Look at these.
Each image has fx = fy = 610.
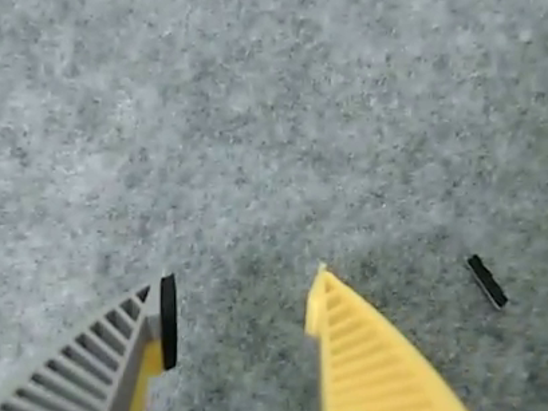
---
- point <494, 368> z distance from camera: 15.1 centimeters.
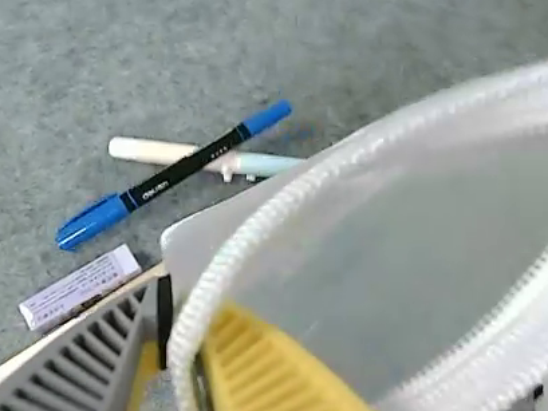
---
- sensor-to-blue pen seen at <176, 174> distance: 31.3 centimeters.
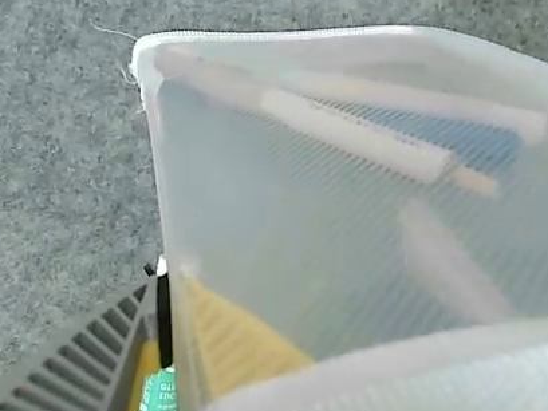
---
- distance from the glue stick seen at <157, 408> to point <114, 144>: 11.7 centimeters.
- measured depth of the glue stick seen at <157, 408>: 26.2 centimeters.
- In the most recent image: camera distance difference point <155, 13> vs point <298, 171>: 3.8 centimeters.
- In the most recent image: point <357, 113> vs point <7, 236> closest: Point <357, 113>.
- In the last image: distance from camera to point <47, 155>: 23.0 centimeters.
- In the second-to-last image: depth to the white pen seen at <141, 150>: 32.5 centimeters.
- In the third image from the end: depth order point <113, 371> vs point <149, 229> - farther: Point <149, 229>.
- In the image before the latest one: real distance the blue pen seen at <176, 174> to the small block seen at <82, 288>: 7.5 centimeters.
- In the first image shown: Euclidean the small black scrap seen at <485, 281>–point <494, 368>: 2.1 centimeters.
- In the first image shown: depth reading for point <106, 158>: 14.2 centimeters.
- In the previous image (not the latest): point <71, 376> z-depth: 9.6 centimeters.
